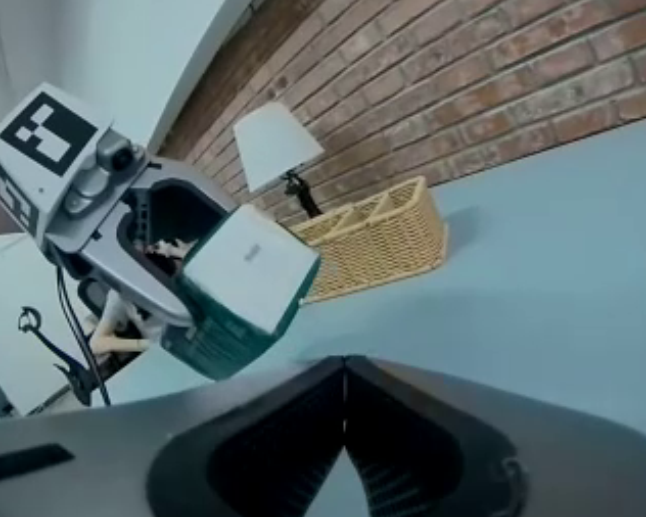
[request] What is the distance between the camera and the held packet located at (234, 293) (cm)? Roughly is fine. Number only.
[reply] 20
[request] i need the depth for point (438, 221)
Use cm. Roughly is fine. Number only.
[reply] 41
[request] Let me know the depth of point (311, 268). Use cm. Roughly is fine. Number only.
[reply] 23
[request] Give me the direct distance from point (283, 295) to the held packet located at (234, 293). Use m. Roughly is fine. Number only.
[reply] 0.03
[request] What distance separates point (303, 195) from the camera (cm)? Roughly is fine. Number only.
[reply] 79
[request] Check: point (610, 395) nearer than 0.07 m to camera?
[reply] No
